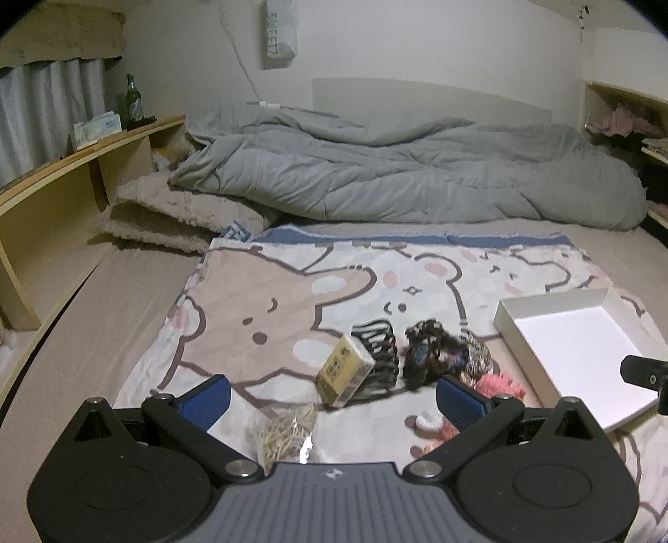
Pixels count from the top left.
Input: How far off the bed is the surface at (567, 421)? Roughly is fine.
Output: 10 inches
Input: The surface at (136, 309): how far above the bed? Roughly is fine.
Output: 0 inches
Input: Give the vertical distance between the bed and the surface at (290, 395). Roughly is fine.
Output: 0 inches
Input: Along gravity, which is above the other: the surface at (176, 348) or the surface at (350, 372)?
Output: the surface at (350, 372)
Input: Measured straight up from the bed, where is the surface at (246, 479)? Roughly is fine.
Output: 11 inches
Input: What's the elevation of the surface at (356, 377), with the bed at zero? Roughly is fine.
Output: 2 inches
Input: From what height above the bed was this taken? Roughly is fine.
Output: 13 inches
